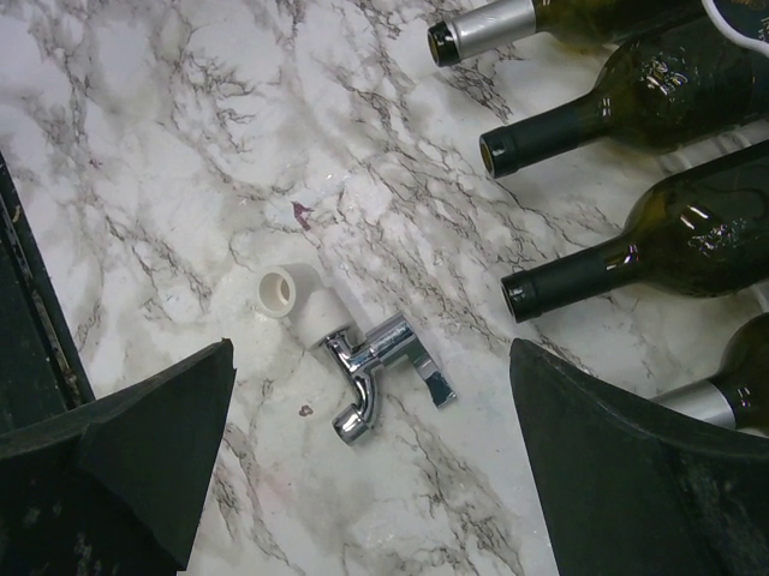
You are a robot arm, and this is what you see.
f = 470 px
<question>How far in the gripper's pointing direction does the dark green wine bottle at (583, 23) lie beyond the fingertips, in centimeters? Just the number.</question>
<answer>25</answer>
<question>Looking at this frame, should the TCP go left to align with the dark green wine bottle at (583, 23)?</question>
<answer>Nope</answer>
